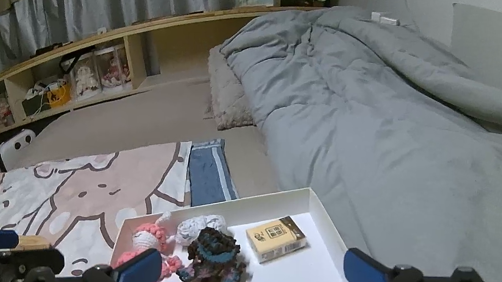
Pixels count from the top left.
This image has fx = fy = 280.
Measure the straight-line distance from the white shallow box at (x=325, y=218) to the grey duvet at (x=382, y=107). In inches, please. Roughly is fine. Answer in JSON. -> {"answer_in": 10}
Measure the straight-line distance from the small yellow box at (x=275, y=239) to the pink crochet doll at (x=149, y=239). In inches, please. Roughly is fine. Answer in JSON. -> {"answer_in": 7}
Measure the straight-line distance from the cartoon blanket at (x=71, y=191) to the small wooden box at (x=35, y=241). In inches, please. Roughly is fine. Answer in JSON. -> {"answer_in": 8}
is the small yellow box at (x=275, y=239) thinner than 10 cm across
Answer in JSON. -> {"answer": true}
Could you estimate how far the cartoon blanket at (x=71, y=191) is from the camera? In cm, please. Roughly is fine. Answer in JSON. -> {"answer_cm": 57}
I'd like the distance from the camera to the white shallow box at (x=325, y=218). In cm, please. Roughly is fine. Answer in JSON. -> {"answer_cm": 40}
